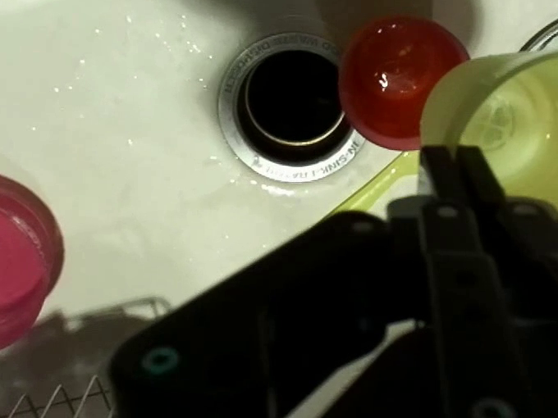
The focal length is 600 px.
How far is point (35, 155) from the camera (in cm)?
43.3
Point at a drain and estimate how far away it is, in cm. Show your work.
Location: (292, 138)
Opposite edges: (265, 38), (305, 181)
Size in the image = √((305 − 265)² + (181 − 38)²) = 148 px
Actual size ≈ 11.1 cm
Depth = focal length × actual size / size in the image = 600 × 11.1 / 148 = 45.0 cm
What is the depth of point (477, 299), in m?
0.09
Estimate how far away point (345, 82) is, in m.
0.35
